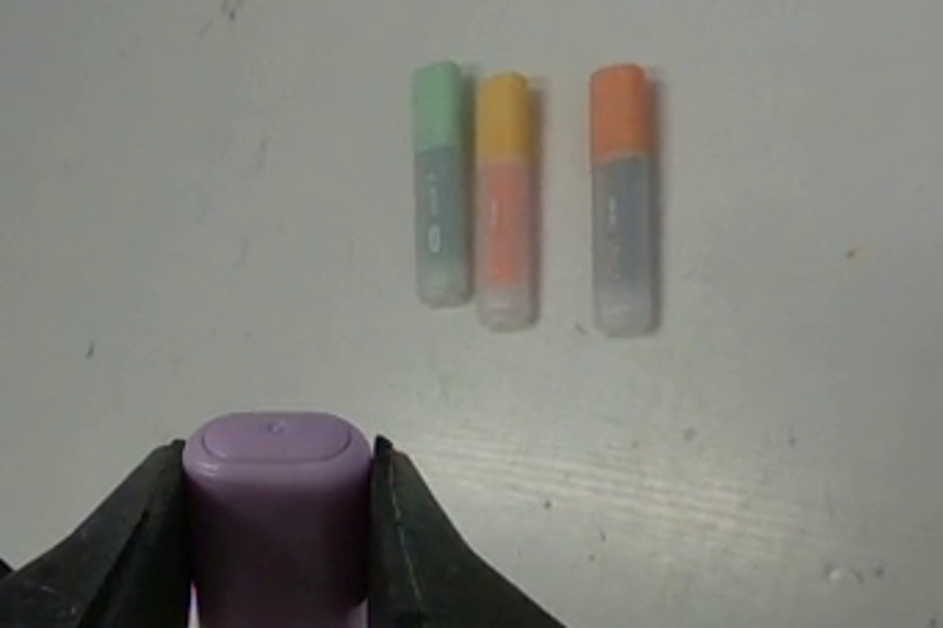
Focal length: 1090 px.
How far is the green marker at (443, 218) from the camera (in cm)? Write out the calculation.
True size: about 11.8 cm
Edges: (443, 62), (443, 305)
Size in pixels = 305 - 62 = 243 px
Depth = focal length * true size / size in pixels = 1090 * 11.8 / 243 = 52.9 cm
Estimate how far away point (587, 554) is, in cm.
43.3
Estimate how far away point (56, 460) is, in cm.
59.6
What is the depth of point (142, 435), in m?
0.569
